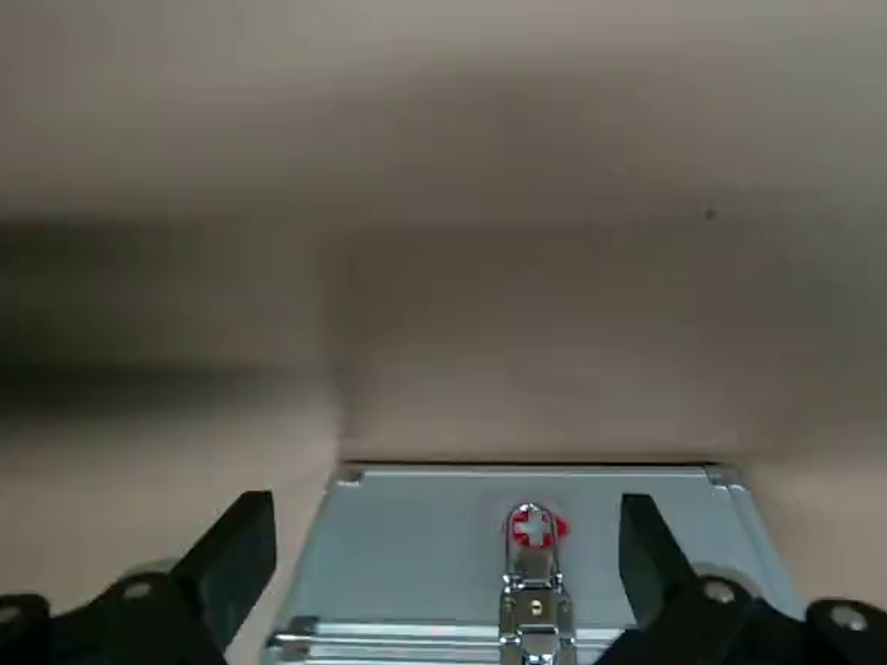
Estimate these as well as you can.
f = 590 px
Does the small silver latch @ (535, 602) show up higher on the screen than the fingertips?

no

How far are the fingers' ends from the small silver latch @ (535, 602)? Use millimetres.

142

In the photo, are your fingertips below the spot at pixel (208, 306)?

yes

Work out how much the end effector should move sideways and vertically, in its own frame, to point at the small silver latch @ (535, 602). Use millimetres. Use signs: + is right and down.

(31, 96)

